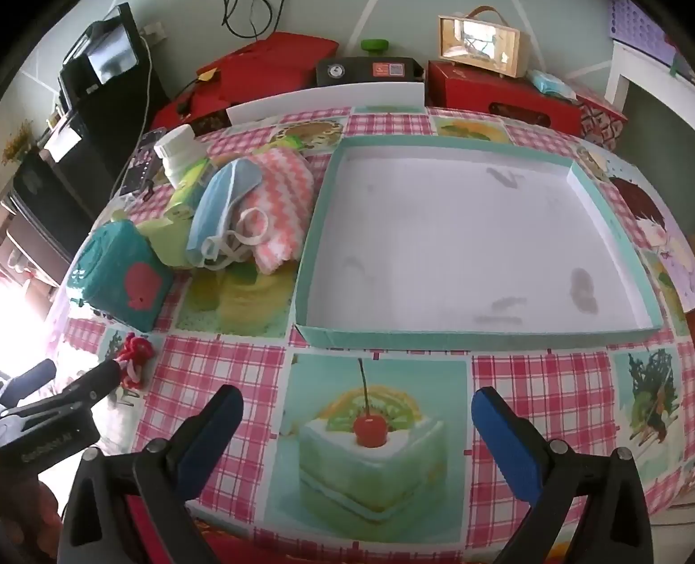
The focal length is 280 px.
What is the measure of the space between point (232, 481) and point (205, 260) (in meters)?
0.175

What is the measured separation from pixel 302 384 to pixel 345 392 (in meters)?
0.029

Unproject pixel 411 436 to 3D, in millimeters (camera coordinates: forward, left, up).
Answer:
(136, -37, -88)

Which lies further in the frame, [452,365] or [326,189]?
[326,189]

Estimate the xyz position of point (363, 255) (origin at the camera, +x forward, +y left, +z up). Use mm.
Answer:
(214, -12, 21)

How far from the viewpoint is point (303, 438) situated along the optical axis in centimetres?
14.5

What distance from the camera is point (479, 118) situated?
35.2 centimetres

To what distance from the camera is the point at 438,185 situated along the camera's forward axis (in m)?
0.254

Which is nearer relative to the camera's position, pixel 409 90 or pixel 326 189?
pixel 326 189

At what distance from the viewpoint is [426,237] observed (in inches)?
8.51

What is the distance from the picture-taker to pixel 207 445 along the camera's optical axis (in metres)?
0.068

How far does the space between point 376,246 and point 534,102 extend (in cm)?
53.4

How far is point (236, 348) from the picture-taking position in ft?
0.618

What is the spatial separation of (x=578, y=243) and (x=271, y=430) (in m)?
0.304

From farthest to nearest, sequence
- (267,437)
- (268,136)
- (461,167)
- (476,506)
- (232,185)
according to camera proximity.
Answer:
(268,136) > (461,167) > (232,185) > (267,437) > (476,506)

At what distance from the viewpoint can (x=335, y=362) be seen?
0.562ft

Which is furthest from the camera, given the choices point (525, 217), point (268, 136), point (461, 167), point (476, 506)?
point (268, 136)

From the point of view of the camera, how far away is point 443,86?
0.424m

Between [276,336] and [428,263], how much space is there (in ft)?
0.409

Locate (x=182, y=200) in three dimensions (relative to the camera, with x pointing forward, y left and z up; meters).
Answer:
(0.225, 0.160, 0.083)

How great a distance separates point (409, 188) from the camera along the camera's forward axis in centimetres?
25.5

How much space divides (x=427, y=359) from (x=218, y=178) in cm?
22.5

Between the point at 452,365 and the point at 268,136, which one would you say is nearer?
the point at 452,365
